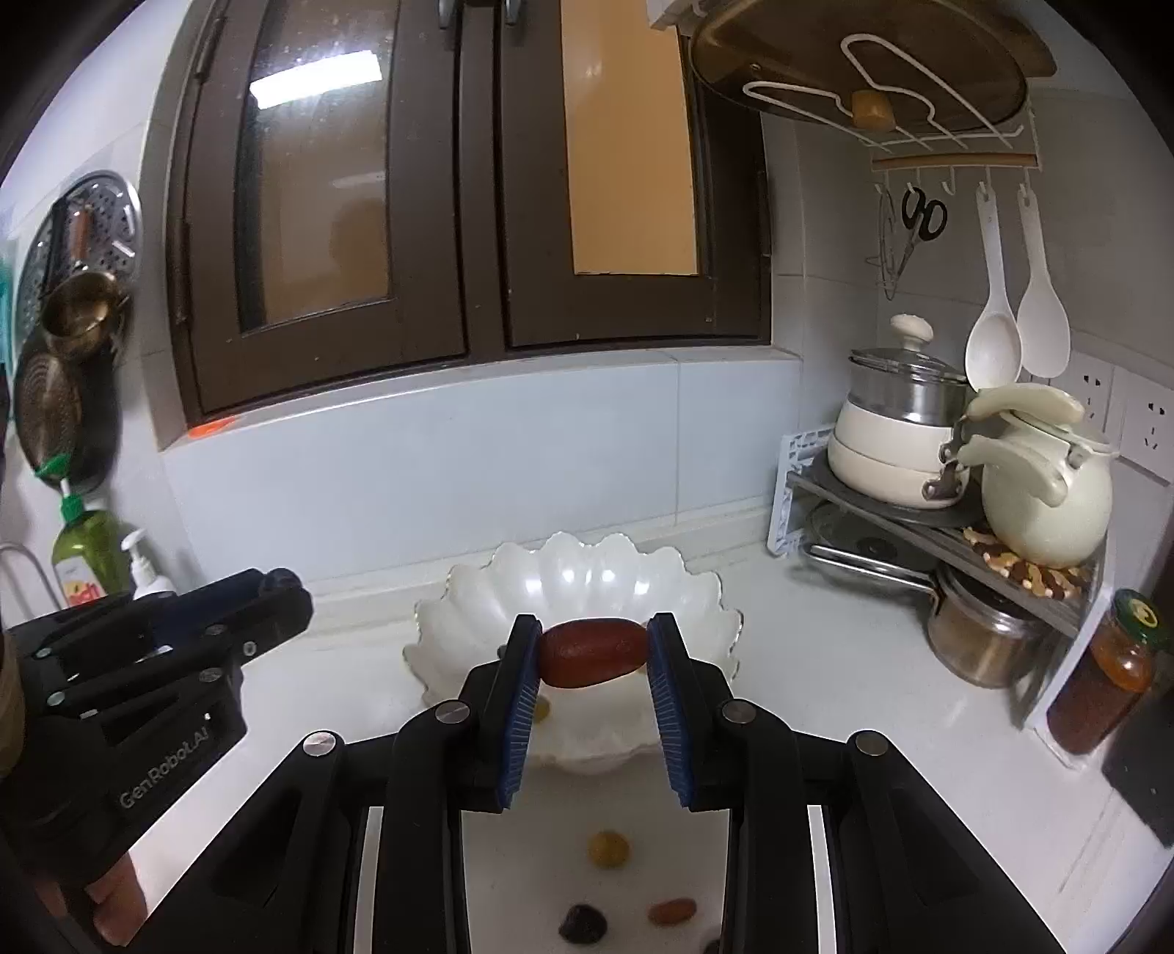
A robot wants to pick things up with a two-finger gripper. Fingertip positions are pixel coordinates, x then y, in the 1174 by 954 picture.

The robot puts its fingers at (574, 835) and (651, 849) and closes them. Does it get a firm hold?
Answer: Yes

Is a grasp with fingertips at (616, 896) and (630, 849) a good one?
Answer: No

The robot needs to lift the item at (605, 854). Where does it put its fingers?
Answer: [[575, 854], [644, 851]]

